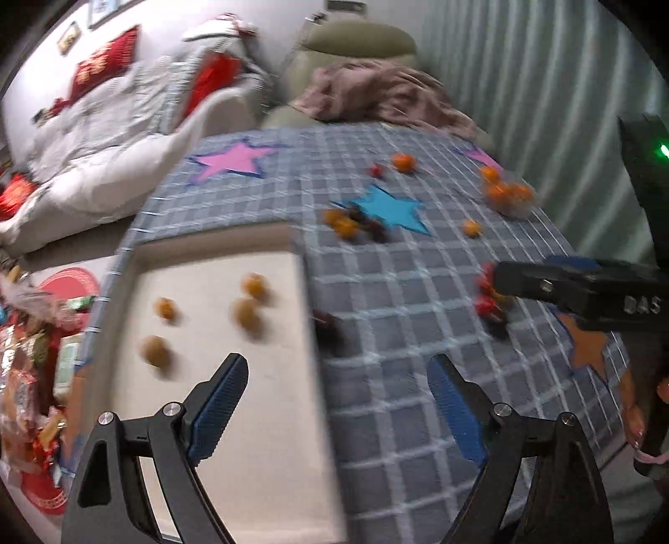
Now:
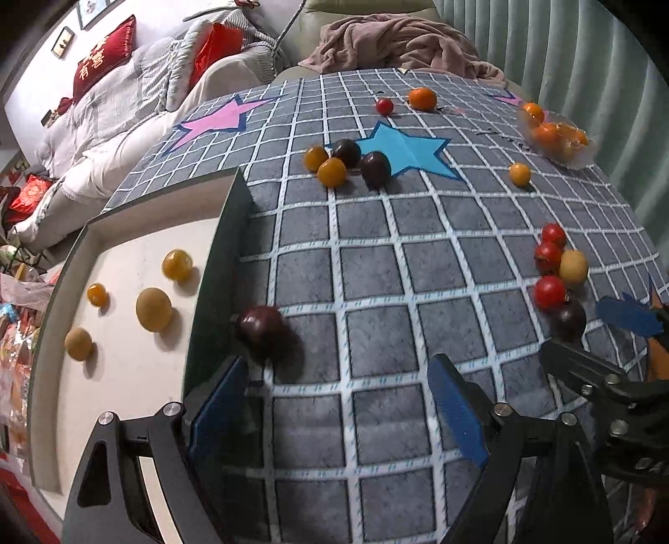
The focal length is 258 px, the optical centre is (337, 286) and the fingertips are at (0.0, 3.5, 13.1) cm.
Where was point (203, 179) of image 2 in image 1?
[266, 224]
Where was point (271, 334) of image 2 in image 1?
[330, 329]
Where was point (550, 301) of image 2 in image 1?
[486, 311]
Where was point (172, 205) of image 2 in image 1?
[232, 239]
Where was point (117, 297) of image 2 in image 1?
[186, 309]
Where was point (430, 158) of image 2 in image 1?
[410, 218]
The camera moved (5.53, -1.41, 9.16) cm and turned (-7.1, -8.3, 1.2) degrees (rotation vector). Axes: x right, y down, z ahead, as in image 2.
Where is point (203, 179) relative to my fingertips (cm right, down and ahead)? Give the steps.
Match in image 1: (266, 224)
Lens distortion: too large to triangulate
Estimated depth ≈ 17.0 cm
Right of the camera ≈ -10.5 cm
Down from the camera ≈ -8.4 cm
From the fingertips = (right, down, depth) - fingertips = (-10.5, -8.4, 17.0) - (0.0, 3.5, 13.1) = (-10.5, -11.9, 3.9) cm
Between the fingers? no
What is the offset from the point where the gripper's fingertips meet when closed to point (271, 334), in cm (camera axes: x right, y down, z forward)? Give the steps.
Match in image 1: (330, 329)
Lens distortion: small
Without the rotation = (330, 329) rotated by (7.1, 8.3, -1.2) degrees = (368, 297)
Disparity in x = 368 - 271 = 97 px
Pixels from centre = 368 - 337 = 31 px
Depth = (focal length × move right - pixels from centre × move ahead) / disparity = (258 × 5.53 - 31 × 9.16) / 97 = (1426.74 - 283.96) / 97 = 1142.78 / 97 = 11.8 cm
Right of the camera = (x - centre x) × depth / focal length = (271 - 337) × 11.8 / 258 = -3.0 cm
Down from the camera = (y - centre y) × depth / focal length = (334 - 286) × 11.8 / 258 = 2.2 cm
From the fingertips = (right, down, depth) - fingertips = (-3.0, 2.2, 11.8) - (0.0, 3.5, 13.1) = (-3.0, -1.3, -1.3) cm
Between the fingers? maybe
